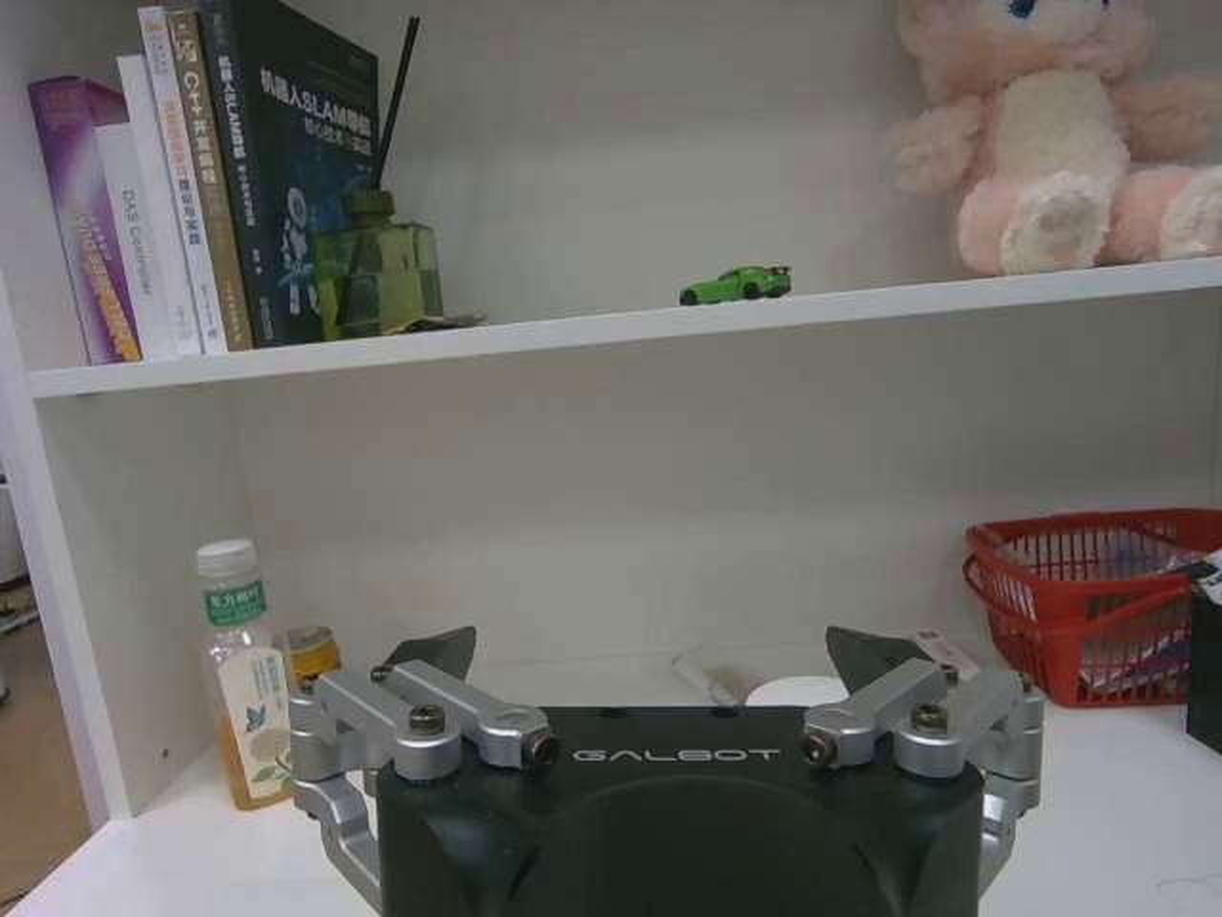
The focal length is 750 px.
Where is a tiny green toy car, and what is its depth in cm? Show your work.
Pixel: (736, 285)
Endpoints: (681, 290), (791, 278)
Size in pixels = sqrt((791 - 681)^2 + (290 - 278)^2) = 111 px
Physical size ≈ 8.0 cm
Distance = focal length * physical size / size in pixels = 750 * 8.0 / 111 = 54.1 cm
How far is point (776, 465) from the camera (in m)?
0.74
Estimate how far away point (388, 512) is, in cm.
77.3
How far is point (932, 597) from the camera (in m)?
0.76
